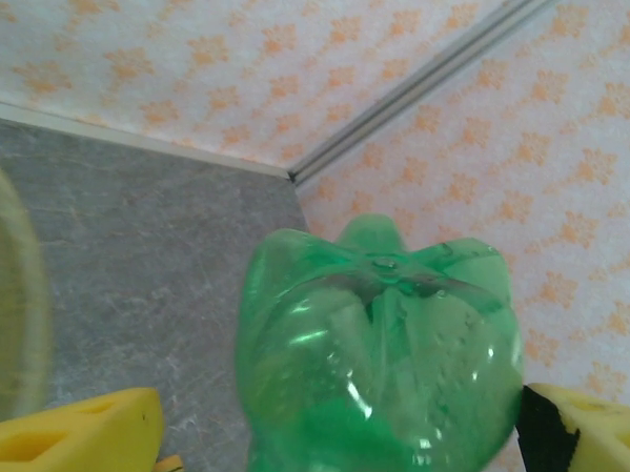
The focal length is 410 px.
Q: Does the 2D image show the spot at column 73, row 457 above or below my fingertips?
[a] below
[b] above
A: a
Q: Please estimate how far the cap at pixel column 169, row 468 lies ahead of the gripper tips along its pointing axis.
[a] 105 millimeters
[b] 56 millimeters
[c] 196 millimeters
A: c
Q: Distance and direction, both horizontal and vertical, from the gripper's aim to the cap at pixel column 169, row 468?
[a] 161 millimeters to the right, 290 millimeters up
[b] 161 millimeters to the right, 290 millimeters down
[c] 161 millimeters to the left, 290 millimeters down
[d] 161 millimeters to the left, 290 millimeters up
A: c
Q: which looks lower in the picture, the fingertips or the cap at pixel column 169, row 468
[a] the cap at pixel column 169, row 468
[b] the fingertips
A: a
